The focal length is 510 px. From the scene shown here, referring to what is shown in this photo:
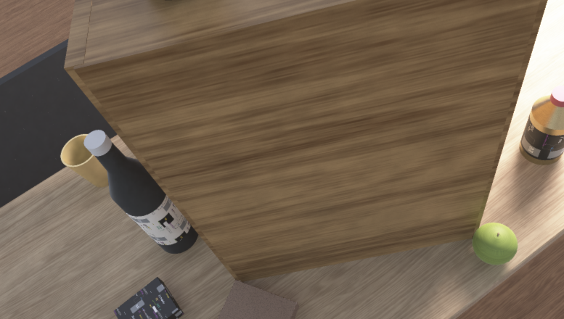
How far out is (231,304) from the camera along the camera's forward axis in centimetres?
79.0

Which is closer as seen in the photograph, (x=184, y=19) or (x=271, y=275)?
(x=184, y=19)

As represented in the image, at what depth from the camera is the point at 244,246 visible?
0.72 m

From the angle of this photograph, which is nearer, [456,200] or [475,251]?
[456,200]

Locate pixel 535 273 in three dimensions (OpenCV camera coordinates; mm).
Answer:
(790, 357, 1593)

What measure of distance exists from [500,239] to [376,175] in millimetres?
257

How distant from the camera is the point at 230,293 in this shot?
800 millimetres

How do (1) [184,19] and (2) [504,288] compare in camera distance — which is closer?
(1) [184,19]

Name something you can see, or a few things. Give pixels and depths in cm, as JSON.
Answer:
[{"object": "bottle", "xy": [550, 126], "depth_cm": 75.6}, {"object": "box", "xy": [149, 308], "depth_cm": 80.7}, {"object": "cup", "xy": [80, 155], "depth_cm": 97.0}]

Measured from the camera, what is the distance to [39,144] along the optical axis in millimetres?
1171

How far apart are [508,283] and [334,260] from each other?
3.386 feet

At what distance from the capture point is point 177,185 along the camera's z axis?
562 millimetres

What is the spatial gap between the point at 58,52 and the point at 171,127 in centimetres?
70.0

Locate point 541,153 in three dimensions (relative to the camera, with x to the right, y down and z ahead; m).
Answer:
(0.412, -0.010, 0.812)

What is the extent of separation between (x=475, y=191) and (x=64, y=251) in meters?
0.71

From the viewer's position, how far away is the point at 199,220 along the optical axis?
63.7cm

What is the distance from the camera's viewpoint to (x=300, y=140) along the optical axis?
1.708ft

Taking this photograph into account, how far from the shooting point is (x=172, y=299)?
81.4cm
